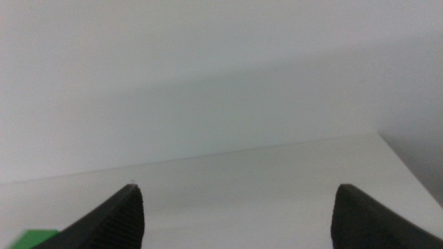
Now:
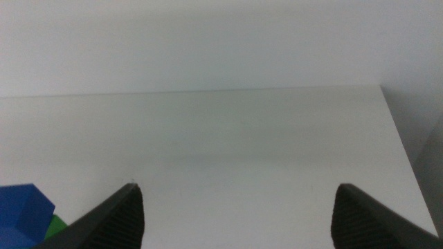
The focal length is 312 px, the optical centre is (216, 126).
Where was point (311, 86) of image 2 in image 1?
[310, 138]
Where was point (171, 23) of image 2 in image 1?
[175, 88]
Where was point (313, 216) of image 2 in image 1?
[324, 236]
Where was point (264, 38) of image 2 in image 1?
[257, 93]
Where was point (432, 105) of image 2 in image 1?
[435, 147]
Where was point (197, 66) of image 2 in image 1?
[201, 127]
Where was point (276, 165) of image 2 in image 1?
[281, 199]
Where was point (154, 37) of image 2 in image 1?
[161, 103]
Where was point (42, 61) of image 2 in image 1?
[63, 136]
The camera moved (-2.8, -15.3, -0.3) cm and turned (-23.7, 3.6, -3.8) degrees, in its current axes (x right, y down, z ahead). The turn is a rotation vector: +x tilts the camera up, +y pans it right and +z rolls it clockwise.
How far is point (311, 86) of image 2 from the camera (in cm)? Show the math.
Same point in image 1: (310, 138)
Lens distortion: small
Corrected for the turn = (310, 138) rotated by (23.7, -3.6, 3.8) degrees = (298, 10)
Disparity in y = 10 - 86 = -76 px
Pixels from centre = 10 - 126 = -116 px
Depth = (focal length * move down - pixels from centre * move ahead) / disparity = (312 * (-15.3) - (-116) * (-0.3)) / (-76) = (-4773.6 - 34.8) / (-76) = -4808.4 / (-76) = 63.3 cm
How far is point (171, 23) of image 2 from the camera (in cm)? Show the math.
Same point in image 1: (175, 88)
Lens distortion: small
Corrected for the turn = (175, 88) rotated by (23.7, -3.6, 3.8) degrees = (154, -64)
Disparity in y = -64 - 23 = -87 px
Pixels from centre = -64 - 126 = -190 px
Depth = (focal length * move down - pixels from centre * move ahead) / disparity = (312 * (-15.3) - (-190) * (-0.3)) / (-87) = (-4773.6 - 57) / (-87) = -4830.6 / (-87) = 55.5 cm
